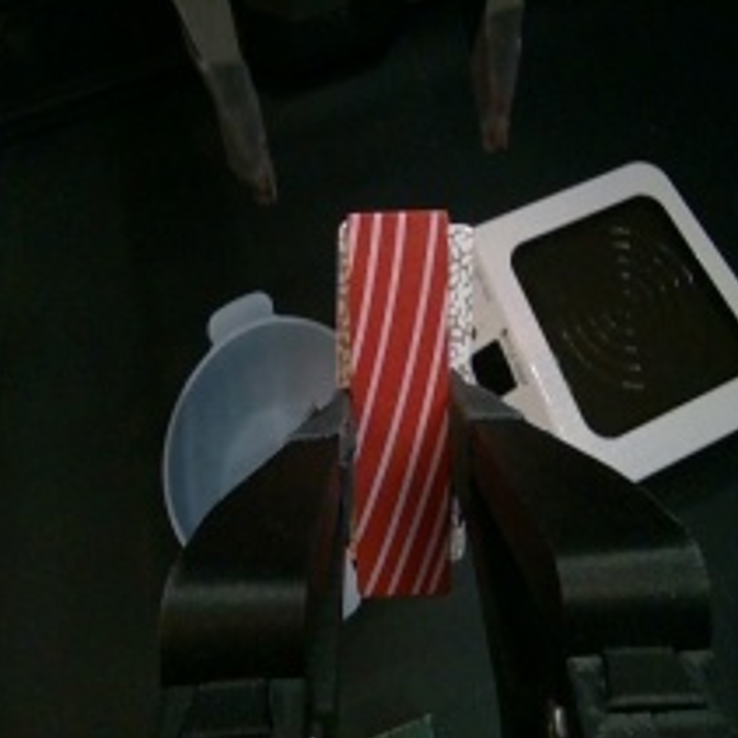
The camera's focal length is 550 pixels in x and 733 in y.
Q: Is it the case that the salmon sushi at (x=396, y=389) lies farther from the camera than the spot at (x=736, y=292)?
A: No.
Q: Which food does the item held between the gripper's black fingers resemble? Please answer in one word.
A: Sushi
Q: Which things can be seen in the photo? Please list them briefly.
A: Black gripper, red striped item, translucent bowl, white-framed device
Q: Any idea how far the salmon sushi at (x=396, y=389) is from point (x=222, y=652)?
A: About 70 millimetres.
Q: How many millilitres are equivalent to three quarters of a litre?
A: Three quarters of a litre is equivalent to 750 millilitres.
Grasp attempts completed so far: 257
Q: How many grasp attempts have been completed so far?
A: A total of 257 grasp attempts have been completed so far.
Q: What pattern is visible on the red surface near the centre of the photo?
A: The red surface is marked with curved, pale diagonal stripes.
